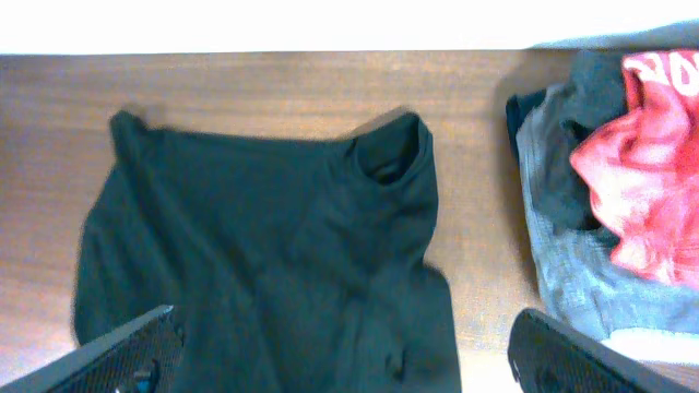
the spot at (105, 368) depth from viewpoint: 6.7 centimeters
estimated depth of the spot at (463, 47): 51.9 centimeters
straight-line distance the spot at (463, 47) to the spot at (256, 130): 33.6 centimeters
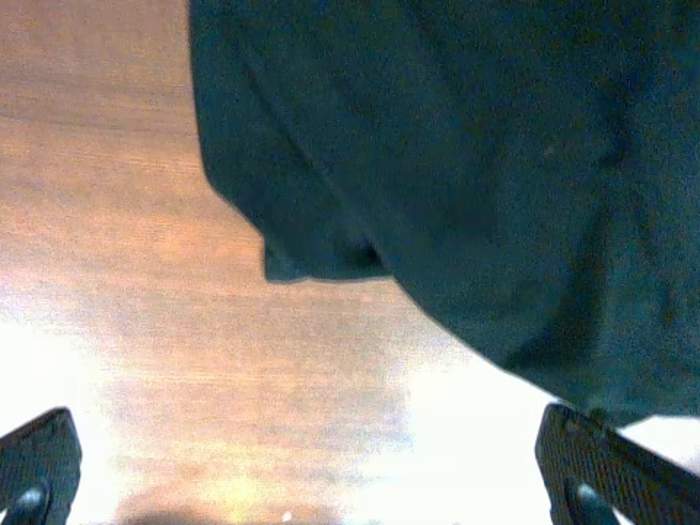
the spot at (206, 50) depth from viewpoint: 31.3 centimeters
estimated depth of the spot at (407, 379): 37.9 centimeters
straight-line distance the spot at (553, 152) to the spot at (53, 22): 36.2 centimeters
